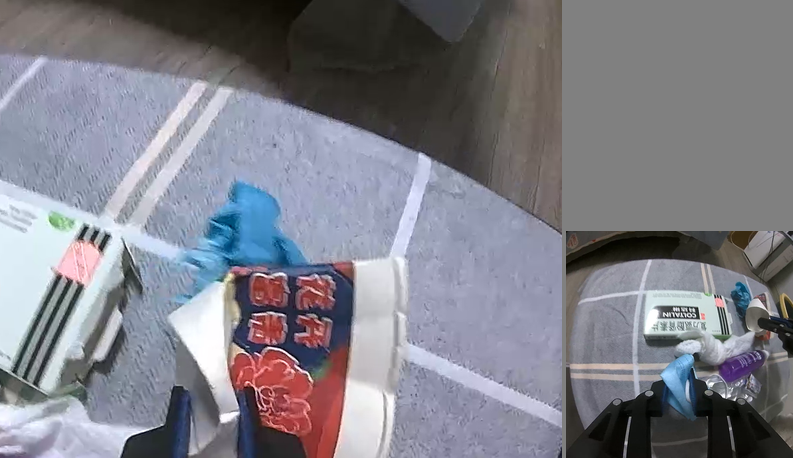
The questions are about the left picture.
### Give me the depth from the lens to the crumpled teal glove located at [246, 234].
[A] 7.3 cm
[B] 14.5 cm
B

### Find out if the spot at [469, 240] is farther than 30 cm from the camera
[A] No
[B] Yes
A

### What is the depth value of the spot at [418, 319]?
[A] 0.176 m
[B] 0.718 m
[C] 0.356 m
A

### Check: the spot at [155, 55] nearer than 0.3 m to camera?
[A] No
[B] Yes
A

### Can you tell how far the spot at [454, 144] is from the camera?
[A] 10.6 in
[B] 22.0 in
B

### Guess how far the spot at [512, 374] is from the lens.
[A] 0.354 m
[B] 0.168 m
B

